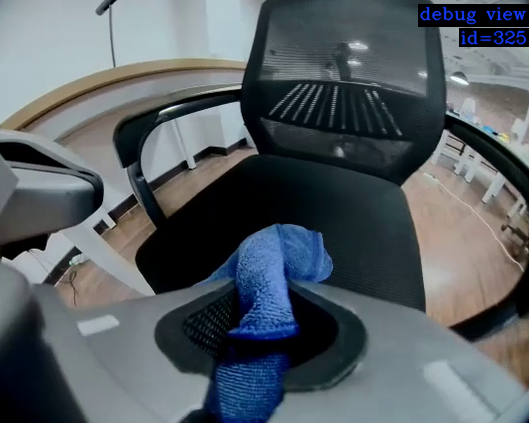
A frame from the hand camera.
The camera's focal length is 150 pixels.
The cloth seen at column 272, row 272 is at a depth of 89 mm.
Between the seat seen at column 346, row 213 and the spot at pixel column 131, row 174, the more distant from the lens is the seat seen at column 346, row 213.
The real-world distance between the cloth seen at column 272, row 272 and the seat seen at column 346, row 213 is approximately 247 mm.
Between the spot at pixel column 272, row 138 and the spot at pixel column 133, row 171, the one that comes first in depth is the spot at pixel column 133, row 171.
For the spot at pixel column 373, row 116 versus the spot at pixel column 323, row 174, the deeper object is the spot at pixel column 323, row 174.
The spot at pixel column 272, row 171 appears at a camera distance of 403 mm.
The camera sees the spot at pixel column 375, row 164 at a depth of 324 mm.
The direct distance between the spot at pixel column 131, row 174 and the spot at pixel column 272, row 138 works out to 363 mm.
